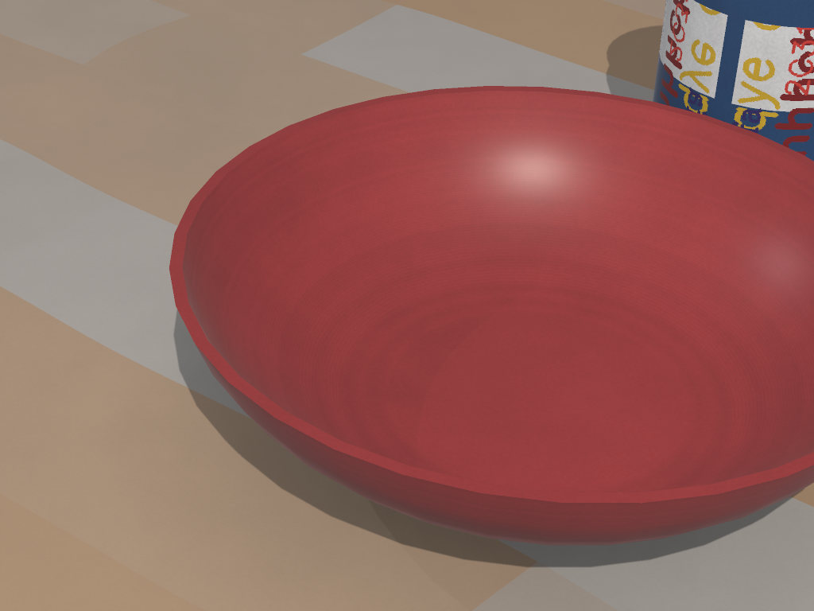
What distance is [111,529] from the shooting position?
0.36m

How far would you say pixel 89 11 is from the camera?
594mm

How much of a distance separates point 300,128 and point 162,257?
0.06 metres

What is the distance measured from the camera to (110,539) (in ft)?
1.18

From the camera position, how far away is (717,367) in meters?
0.41

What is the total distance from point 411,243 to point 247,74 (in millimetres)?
140

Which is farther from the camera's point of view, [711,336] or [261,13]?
[261,13]

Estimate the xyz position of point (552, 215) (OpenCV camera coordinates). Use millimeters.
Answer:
(40, -25, 452)

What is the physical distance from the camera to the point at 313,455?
1.079 feet

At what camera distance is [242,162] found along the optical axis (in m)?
0.41

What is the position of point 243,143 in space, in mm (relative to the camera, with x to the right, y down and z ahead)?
(-52, -51, 515)

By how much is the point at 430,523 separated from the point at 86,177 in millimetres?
203

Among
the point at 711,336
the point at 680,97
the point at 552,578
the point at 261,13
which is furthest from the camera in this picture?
the point at 261,13

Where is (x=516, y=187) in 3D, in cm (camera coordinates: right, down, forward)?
(3.1, -3.3, 45.4)

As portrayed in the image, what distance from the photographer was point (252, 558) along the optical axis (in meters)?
0.36

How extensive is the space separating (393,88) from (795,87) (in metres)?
0.15

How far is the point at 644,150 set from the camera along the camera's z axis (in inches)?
17.71

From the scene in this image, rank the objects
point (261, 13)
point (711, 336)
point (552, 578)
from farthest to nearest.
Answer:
point (261, 13), point (711, 336), point (552, 578)

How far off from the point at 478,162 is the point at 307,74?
4.86 inches

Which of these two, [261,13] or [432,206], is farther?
[261,13]

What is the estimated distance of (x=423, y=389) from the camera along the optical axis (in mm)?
404

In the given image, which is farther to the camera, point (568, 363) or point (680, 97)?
point (680, 97)

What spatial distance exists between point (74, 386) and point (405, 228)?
10.0 centimetres
